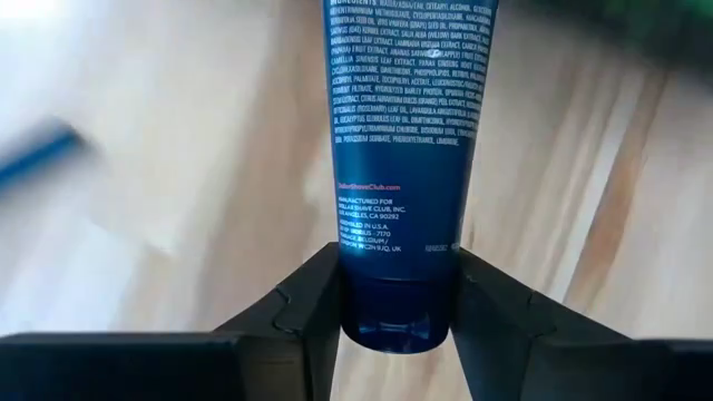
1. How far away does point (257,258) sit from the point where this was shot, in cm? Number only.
17.2
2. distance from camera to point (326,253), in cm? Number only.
9.9
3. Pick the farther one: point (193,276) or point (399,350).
point (193,276)
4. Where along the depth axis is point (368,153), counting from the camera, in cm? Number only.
8.0
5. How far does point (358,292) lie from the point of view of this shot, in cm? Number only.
9.0
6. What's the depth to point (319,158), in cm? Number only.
17.5
